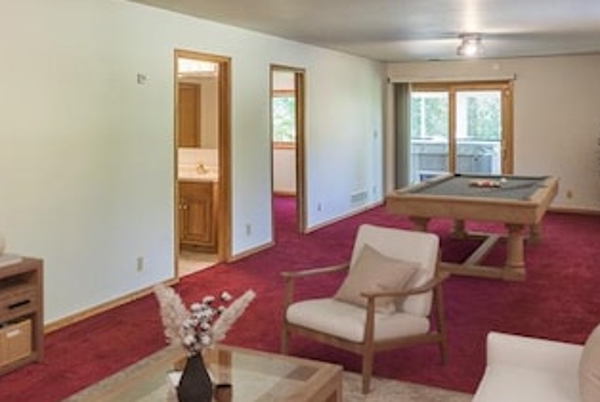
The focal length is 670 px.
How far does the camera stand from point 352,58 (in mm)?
9958

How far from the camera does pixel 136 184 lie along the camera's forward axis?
5.38m

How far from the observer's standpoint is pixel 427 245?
13.6ft

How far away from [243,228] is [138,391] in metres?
4.39

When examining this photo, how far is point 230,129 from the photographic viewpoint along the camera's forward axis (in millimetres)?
6664

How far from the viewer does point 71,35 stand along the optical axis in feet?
14.9

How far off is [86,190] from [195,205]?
2.45 meters

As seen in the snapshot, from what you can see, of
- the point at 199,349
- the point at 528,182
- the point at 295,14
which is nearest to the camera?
the point at 199,349

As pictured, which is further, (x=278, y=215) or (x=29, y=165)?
(x=278, y=215)

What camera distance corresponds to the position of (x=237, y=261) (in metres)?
6.91

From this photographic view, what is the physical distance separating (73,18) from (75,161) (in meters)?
1.04

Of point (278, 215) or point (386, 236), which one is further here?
point (278, 215)

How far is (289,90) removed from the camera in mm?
11353

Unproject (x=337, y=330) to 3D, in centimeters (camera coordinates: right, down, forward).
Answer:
(19, 70, 383)

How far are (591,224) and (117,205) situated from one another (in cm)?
670

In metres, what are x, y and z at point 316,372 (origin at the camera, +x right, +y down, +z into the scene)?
(0.06, 0.73, 3.01)

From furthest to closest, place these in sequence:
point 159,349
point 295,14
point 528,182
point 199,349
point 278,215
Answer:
point 278,215
point 528,182
point 295,14
point 159,349
point 199,349

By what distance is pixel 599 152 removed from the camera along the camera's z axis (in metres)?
10.3

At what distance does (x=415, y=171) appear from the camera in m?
11.9

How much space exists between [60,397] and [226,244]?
340cm

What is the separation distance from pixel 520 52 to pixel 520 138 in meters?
1.51

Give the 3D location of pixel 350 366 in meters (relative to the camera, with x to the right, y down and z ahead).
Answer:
(0.28, 0.97, 4.18)
